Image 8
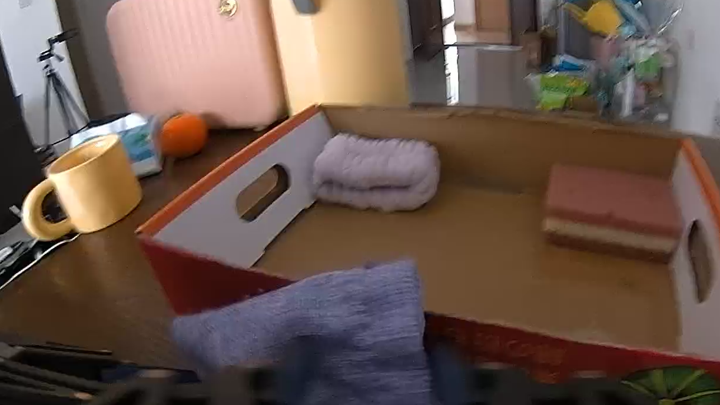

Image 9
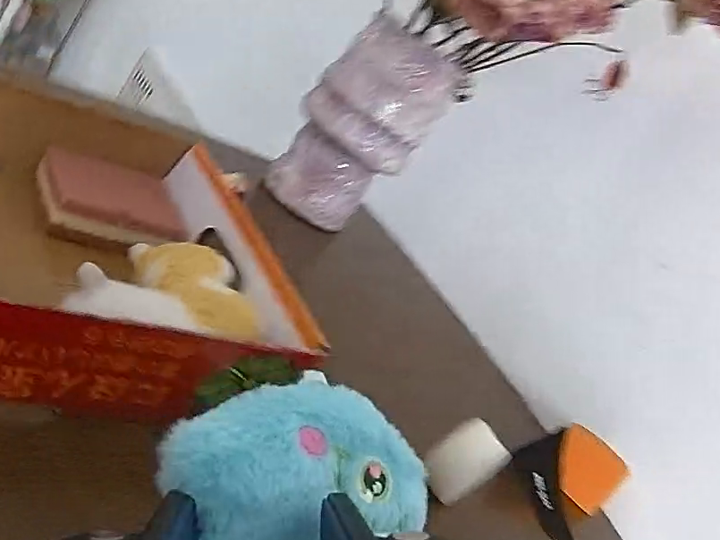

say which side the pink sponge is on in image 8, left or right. right
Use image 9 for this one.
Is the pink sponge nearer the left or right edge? left
